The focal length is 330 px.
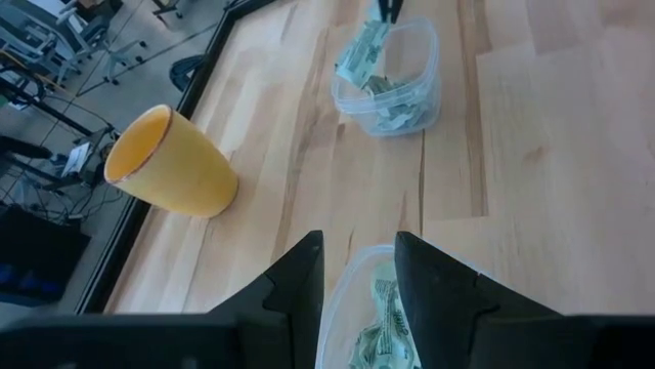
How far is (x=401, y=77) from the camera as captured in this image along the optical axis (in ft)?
1.044

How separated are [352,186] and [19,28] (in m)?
4.674

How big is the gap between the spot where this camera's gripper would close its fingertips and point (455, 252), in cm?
12.9

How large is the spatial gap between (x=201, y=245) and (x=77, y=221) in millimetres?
2847

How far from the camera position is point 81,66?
3.738 metres

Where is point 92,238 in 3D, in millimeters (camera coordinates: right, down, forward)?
(-1685, 359, 2324)

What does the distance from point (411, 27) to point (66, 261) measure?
2664 millimetres

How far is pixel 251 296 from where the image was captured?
0.210 feet

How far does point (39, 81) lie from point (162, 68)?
137.5 centimetres

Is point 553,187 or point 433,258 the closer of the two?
point 433,258

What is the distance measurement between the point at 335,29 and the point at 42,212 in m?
3.208

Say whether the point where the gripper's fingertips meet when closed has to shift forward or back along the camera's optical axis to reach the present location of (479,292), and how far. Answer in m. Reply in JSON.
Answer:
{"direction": "back", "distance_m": 0.044}

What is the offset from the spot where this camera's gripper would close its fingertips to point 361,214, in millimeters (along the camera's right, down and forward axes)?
(15, 3, 156)

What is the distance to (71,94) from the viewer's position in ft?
12.163

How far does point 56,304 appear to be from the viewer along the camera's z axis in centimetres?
211.5

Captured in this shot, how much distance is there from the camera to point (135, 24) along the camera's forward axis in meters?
4.123

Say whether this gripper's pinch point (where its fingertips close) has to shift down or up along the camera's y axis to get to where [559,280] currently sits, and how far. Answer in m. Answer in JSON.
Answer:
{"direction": "down", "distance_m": 0.032}

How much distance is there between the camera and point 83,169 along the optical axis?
110.91 inches

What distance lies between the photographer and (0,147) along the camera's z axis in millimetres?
2879

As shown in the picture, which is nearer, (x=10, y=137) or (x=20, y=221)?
(x=20, y=221)

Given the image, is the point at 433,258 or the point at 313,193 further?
the point at 313,193

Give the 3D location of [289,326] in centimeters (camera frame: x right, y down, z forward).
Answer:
(-0.7, 2.4, 5.7)

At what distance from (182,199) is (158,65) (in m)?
3.788

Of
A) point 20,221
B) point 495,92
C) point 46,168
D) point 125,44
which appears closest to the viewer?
point 495,92

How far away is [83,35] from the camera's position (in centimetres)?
363.3

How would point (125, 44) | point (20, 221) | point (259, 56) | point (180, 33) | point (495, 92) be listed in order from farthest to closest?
point (125, 44), point (180, 33), point (20, 221), point (259, 56), point (495, 92)

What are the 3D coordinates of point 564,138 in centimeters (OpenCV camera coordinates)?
(15.4, -3.2, 21.6)
